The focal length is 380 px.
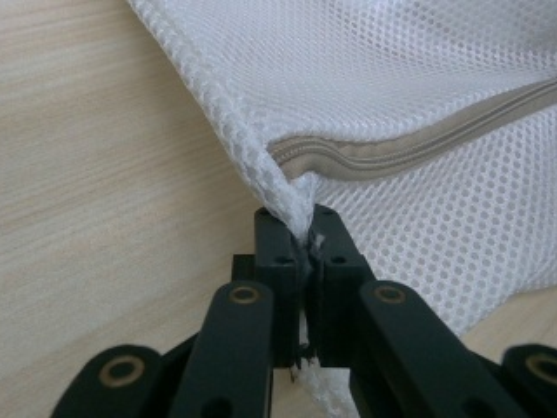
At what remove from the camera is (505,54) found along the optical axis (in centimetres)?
20.2

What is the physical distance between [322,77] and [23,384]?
15.2 centimetres

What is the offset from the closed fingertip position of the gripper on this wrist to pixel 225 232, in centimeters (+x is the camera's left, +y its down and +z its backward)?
(2.4, 0.1, -2.1)

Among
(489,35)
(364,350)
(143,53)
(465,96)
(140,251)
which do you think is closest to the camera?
(364,350)

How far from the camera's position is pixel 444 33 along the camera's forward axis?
0.196 meters

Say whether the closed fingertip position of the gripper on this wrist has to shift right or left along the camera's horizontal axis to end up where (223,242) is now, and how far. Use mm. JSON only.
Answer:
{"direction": "left", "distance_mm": 24}

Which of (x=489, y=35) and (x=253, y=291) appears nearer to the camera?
(x=253, y=291)

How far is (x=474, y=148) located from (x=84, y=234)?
0.526ft

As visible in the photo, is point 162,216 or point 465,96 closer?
point 162,216

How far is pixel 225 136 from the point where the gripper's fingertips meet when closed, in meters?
0.036

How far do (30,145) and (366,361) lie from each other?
125mm

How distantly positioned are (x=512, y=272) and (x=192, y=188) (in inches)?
4.94

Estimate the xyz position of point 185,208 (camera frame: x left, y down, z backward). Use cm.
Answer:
(3.3, 0.0, -13.4)

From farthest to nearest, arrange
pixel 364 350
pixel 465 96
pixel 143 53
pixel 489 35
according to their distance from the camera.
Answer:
pixel 489 35 → pixel 465 96 → pixel 143 53 → pixel 364 350

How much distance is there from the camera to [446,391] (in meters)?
0.049

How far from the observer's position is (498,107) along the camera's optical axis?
17.8 centimetres

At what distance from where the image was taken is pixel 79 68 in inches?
5.50

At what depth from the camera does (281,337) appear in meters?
0.078

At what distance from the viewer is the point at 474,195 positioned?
0.157 m

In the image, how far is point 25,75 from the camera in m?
0.132

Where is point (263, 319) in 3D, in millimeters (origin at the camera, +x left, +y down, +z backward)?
(3, 18, -63)

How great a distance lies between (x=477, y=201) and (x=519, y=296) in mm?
45

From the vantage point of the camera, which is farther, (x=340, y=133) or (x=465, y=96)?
(x=465, y=96)

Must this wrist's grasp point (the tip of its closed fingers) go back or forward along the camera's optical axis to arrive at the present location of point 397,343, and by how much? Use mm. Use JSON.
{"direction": "back", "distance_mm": 57}

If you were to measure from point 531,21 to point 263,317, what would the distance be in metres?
0.226

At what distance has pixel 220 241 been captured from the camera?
0.438ft

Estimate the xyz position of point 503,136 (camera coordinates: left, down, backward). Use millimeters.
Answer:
(-104, -33, -178)
